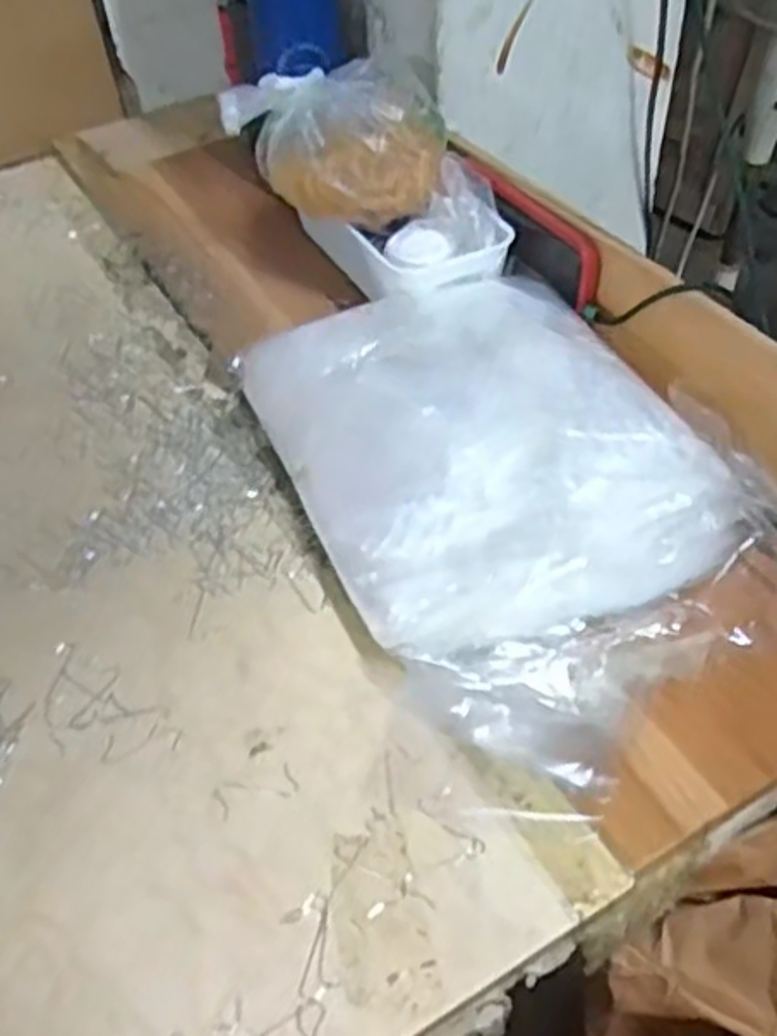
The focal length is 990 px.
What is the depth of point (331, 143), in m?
0.622
